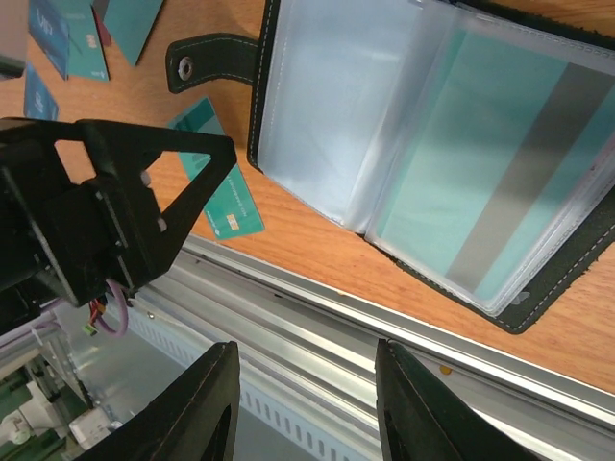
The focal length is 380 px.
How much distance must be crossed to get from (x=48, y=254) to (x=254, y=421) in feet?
0.866

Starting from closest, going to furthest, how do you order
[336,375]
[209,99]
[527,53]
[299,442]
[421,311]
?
[527,53]
[421,311]
[209,99]
[336,375]
[299,442]

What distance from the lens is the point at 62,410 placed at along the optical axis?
115.5cm

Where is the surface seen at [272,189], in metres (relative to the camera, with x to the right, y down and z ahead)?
(-0.018, -0.021, 0.212)

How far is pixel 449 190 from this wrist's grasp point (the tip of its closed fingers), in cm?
8.3

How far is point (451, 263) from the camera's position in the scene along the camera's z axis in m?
0.150

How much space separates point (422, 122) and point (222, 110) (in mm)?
120

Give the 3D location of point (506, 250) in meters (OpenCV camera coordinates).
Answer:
(0.073, 0.008, 0.135)

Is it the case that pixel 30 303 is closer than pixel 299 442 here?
No

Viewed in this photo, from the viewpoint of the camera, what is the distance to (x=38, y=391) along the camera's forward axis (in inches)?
45.80

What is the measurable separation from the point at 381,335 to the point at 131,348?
1.246ft

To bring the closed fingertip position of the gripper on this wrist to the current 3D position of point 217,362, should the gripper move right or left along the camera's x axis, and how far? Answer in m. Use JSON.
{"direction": "left", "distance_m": 0.019}

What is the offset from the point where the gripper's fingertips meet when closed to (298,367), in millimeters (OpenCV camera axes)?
(-5, 65, 171)

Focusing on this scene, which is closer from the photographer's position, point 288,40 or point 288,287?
point 288,40

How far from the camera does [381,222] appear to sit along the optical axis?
162 mm

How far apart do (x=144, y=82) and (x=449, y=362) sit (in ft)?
0.829

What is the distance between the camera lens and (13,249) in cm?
14.4

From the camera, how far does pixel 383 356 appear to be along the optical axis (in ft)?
0.301

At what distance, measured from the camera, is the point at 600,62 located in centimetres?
10.1

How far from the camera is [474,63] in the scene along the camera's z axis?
0.386ft

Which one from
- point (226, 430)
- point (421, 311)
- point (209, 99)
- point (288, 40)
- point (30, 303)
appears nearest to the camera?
point (226, 430)

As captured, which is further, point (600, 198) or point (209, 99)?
point (209, 99)

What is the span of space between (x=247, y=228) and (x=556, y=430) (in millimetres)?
190

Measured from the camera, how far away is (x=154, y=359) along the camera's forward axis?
0.440 metres

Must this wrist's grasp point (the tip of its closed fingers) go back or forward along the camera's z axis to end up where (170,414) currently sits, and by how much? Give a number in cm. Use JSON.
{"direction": "back", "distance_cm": 3.5}

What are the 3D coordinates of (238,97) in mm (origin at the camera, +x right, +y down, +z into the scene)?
(-35, -69, 200)

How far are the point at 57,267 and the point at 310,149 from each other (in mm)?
110
